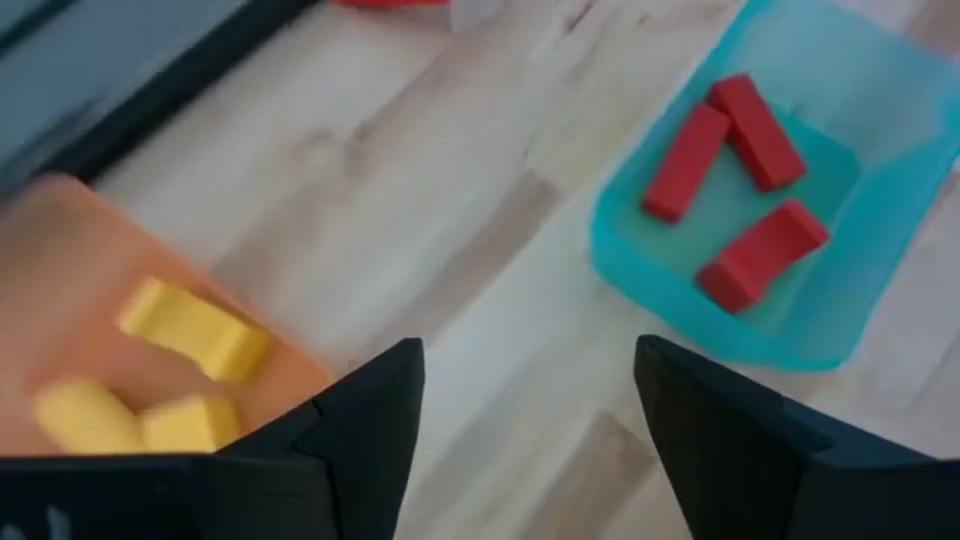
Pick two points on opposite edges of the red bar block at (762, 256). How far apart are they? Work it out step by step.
True span ~ 3.0 cm
Opposite edges: (742, 233), (779, 275)
Apparent span = sqrt((779 - 742)**2 + (275 - 233)**2) = 56 px
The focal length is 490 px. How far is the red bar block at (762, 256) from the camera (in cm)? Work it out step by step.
Depth = focal length * true span / apparent span = 490 * 3.0 / 56 = 26.2 cm
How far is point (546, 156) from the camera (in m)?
0.31
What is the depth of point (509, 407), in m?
0.26
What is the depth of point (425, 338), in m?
0.27
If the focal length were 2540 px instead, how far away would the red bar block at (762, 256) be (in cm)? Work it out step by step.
Depth = focal length * true span / apparent span = 2540 * 3.0 / 56 = 136.1 cm
